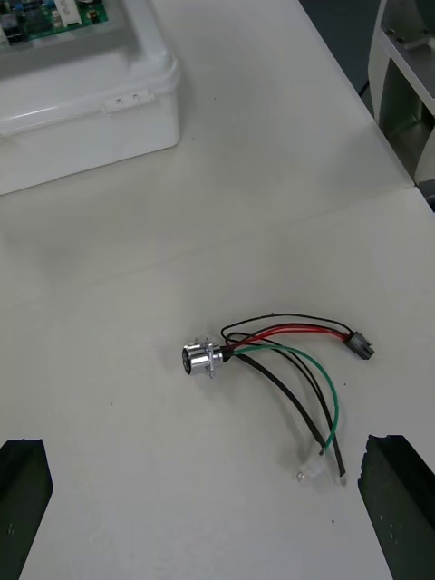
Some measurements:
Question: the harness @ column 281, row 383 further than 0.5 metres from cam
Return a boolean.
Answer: false

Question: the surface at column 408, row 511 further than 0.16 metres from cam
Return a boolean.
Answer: false

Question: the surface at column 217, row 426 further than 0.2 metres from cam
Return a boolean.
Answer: true

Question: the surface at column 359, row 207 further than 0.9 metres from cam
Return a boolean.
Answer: false

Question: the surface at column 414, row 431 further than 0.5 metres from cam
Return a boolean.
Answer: false

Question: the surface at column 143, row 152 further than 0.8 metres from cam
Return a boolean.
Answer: false

